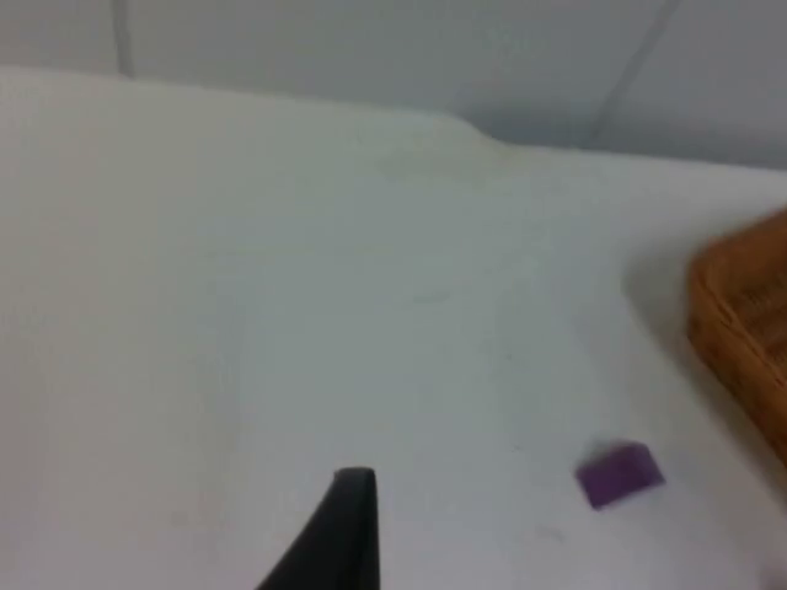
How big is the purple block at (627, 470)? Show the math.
Real size ≈ 4.9 cm
Edges: (585, 492), (652, 458)
Apparent size = √((652 - 585)² + (492 - 458)²) = 75 px
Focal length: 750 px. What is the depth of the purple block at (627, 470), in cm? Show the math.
Depth = focal length × real size / apparent size = 750 × 4.9 / 75 = 49.0 cm
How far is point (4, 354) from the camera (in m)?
0.450
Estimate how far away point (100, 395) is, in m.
0.449
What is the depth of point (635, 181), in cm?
64.7
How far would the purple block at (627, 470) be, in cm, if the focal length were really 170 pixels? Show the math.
Depth = focal length × real size / apparent size = 170 × 4.9 / 75 = 11.1 cm
